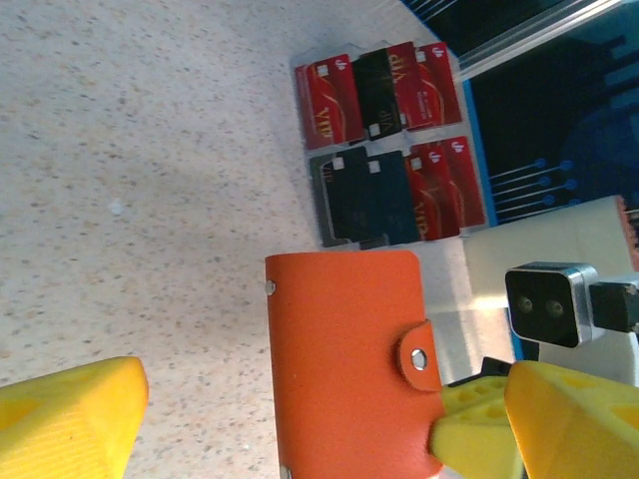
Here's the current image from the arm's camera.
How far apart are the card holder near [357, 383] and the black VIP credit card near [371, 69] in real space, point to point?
30.9 cm
